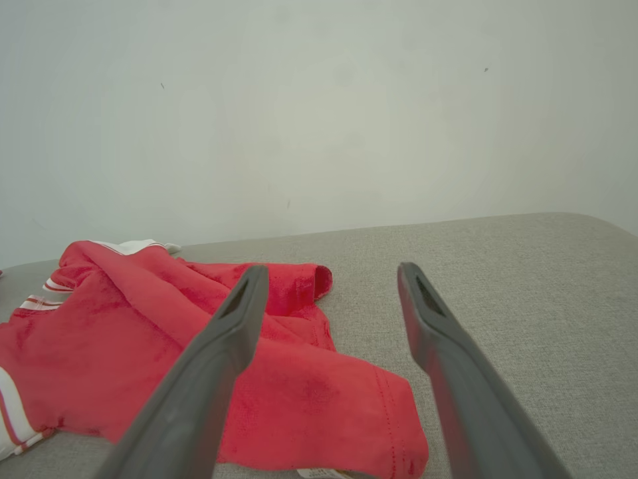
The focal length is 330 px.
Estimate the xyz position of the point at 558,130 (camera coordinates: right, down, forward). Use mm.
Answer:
(434, -200, 565)

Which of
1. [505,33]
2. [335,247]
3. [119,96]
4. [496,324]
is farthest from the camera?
[119,96]

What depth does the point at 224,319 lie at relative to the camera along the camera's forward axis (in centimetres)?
8.8

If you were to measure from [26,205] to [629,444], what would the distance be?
1.060 metres

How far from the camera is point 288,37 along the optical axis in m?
0.579

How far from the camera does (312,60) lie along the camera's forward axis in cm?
58.7

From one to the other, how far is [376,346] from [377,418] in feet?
0.317

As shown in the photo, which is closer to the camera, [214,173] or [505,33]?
[505,33]

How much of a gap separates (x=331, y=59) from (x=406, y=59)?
0.127 m

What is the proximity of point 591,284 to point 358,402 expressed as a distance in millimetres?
268

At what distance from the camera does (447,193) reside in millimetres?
635

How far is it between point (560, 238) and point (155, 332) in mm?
464

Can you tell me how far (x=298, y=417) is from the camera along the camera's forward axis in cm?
18.3

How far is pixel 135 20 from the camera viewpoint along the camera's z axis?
602mm

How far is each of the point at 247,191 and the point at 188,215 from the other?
14.8cm

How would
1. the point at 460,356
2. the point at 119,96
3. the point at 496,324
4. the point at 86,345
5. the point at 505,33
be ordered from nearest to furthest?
the point at 460,356
the point at 496,324
the point at 86,345
the point at 505,33
the point at 119,96

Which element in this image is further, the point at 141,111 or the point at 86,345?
the point at 141,111

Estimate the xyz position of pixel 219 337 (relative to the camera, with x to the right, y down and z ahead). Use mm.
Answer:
(-25, 25, 82)

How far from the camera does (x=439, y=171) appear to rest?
0.622 meters

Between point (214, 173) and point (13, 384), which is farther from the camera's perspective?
point (214, 173)

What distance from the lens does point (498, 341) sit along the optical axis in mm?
238

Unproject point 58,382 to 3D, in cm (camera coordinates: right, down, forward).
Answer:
(-21.0, 11.5, 26.1)

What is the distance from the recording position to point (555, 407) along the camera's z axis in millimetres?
186
